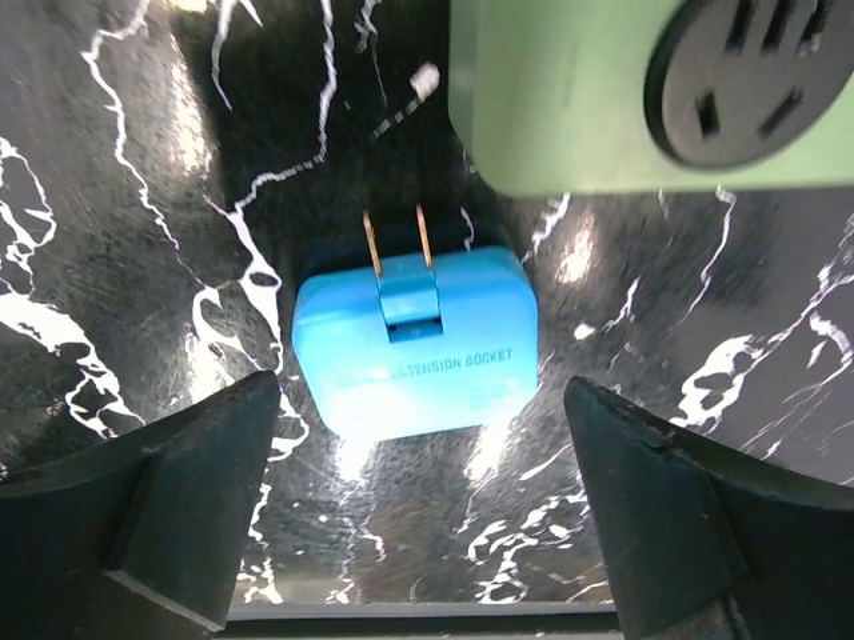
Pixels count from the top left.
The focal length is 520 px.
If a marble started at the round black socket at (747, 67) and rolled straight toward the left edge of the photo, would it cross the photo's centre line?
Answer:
yes
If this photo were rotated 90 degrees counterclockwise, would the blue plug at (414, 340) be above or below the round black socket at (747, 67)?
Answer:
below
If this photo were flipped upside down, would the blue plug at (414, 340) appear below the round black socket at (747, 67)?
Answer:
no
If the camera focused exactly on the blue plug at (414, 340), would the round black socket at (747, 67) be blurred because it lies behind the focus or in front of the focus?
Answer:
in front of the focus
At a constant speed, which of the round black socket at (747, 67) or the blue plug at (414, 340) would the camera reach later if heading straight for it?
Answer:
the blue plug
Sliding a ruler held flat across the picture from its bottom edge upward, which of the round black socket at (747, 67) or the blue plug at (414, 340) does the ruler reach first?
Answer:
the blue plug
